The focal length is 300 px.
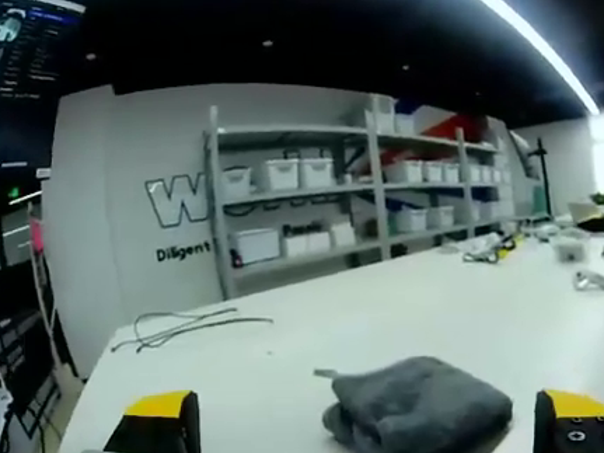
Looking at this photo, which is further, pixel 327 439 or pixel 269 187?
pixel 269 187

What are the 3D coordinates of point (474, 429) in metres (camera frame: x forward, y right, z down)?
(0.212, 0.166, 0.205)

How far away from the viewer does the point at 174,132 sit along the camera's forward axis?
267.3cm

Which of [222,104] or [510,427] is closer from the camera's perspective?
[510,427]

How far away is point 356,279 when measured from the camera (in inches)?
46.19

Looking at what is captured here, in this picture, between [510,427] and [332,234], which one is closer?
[510,427]

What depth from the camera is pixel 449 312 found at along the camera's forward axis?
647mm

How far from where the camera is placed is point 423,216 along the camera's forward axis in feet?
10.59

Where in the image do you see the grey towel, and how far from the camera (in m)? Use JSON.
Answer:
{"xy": [416, 414], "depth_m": 0.234}

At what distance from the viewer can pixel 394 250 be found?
10.979 feet

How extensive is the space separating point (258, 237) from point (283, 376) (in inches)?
83.39

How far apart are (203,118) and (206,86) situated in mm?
384

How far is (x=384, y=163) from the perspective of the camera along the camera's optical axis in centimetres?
366.4

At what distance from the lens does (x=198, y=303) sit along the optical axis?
2668 mm

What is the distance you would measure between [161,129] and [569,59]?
194.46 inches

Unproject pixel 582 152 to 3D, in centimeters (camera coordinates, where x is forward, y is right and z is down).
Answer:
(372.1, 521.1, -172.4)

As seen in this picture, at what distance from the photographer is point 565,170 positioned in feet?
13.61

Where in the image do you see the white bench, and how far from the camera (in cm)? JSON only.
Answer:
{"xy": [374, 309], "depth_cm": 78.7}

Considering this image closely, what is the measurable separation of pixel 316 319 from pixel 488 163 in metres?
4.96
